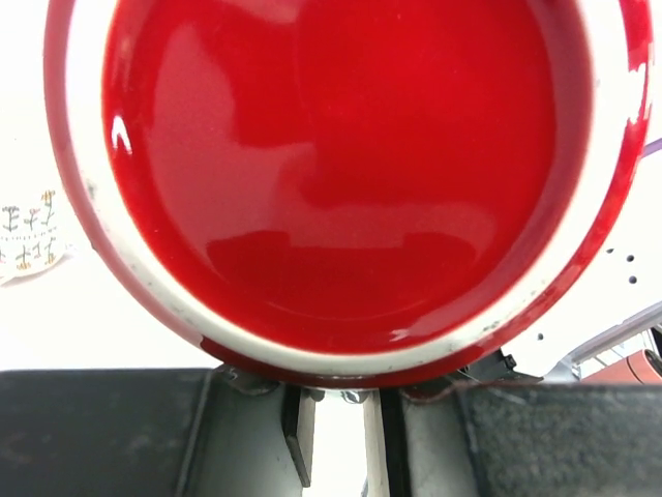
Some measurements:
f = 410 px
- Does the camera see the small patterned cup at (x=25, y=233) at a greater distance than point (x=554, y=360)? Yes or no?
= no
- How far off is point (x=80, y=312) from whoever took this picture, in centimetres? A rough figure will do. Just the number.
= 40
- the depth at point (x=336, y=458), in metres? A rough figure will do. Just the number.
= 0.43
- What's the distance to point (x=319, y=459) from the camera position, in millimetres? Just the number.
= 420
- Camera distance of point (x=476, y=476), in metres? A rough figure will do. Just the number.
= 0.03
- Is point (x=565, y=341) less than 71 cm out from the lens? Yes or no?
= yes
